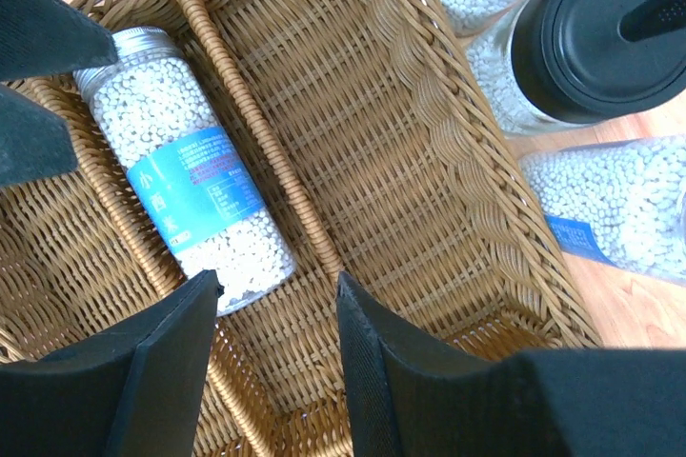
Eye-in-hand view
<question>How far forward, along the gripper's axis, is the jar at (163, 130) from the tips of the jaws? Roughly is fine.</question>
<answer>9 cm in the pointing direction.</answer>
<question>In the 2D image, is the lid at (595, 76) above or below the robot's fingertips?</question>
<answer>In the 2D image, the lid at (595, 76) is above the robot's fingertips.</answer>
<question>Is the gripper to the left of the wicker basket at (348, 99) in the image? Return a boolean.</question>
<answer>True</answer>
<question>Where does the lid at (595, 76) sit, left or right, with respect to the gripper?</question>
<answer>Right!</answer>
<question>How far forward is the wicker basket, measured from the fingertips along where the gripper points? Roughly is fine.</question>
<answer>14 cm forward.</answer>
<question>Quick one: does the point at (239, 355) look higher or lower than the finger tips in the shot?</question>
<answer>In the shot, the point at (239, 355) appears lower than the finger tips.</answer>
